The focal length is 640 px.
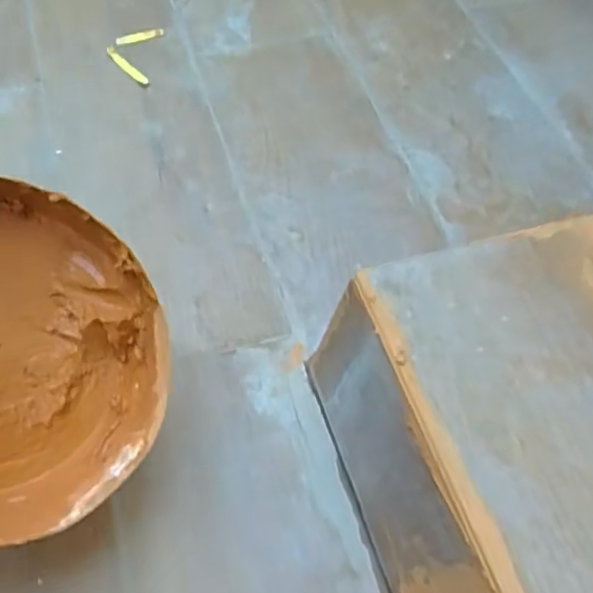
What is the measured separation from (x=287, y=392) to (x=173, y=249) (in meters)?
0.139

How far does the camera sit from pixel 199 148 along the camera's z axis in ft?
1.804

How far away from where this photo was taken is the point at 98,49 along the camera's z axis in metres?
0.591

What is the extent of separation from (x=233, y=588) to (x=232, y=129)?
354mm

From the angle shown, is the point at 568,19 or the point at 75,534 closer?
the point at 75,534

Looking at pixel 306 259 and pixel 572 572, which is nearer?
pixel 572 572

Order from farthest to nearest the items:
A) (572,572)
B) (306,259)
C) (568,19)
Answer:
(568,19) → (306,259) → (572,572)

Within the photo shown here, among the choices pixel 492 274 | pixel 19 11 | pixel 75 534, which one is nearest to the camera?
pixel 492 274

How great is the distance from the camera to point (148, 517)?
0.417 meters

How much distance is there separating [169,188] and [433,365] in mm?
289

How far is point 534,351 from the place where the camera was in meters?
0.350

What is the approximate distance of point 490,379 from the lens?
340mm

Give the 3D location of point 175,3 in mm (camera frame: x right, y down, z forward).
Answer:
(-124, -304, 622)

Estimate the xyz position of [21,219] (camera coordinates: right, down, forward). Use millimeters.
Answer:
(-163, -44, 361)

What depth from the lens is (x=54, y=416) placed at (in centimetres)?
37.4

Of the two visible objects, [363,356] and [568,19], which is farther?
[568,19]

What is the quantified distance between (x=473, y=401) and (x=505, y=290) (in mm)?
64

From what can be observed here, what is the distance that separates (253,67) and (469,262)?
34.4 centimetres

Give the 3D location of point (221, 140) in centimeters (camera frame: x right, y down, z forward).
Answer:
(-6.7, -14.0, 55.9)

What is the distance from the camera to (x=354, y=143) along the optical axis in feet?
1.906

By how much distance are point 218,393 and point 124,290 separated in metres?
0.123

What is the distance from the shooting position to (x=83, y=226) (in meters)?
0.343

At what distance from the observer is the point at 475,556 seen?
308 millimetres
